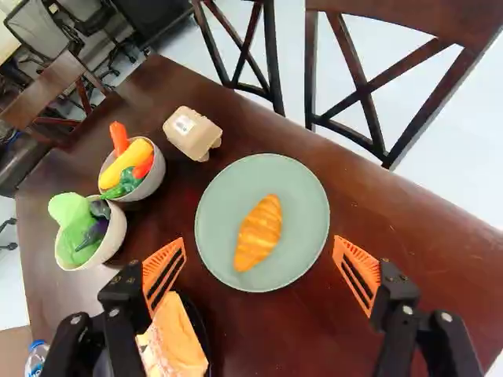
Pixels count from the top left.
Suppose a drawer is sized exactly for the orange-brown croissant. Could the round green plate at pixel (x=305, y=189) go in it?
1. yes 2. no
2
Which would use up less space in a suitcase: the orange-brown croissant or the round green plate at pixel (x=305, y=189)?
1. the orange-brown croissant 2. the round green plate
1
